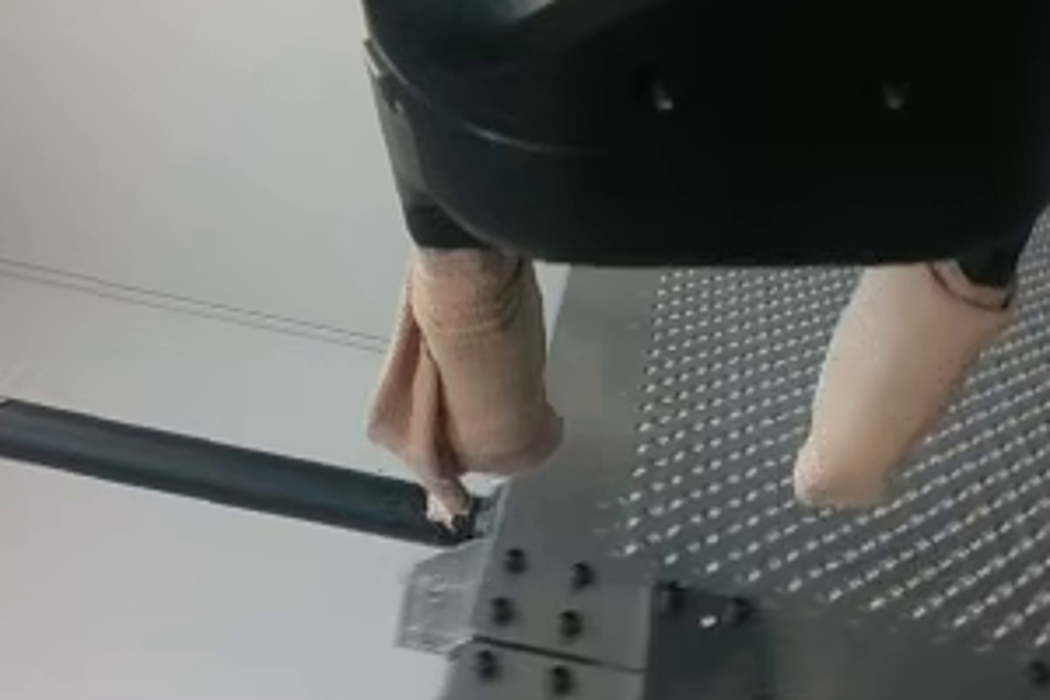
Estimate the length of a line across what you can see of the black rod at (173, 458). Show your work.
True span ~ 2.8 cm
Endpoints: (167, 490), (179, 435)
Span in pixels = sqrt((179 - 167)**2 + (490 - 435)**2) = 56 px
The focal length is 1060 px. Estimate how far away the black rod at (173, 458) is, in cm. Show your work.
Depth = focal length * true span / span in pixels = 1060 * 2.8 / 56 = 53.0 cm
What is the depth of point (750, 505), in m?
0.544
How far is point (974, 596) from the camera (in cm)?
52.1
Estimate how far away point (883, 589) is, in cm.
51.1
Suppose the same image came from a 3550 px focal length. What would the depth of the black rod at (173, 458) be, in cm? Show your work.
Depth = focal length * true span / span in pixels = 3550 * 2.8 / 56 = 177.5 cm
